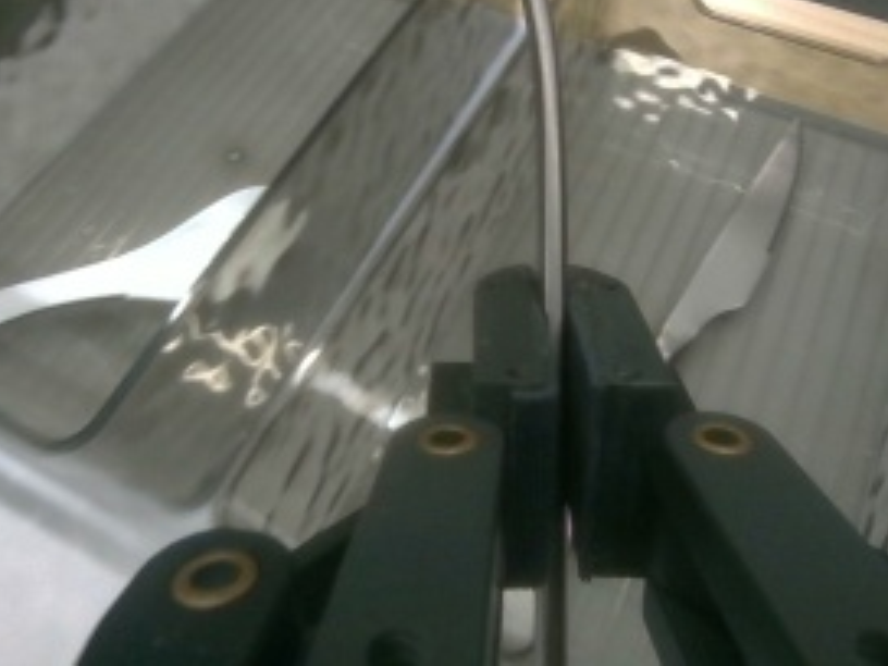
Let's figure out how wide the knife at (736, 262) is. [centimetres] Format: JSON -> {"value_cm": 2.0}
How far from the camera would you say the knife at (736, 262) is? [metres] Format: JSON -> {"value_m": 0.266}
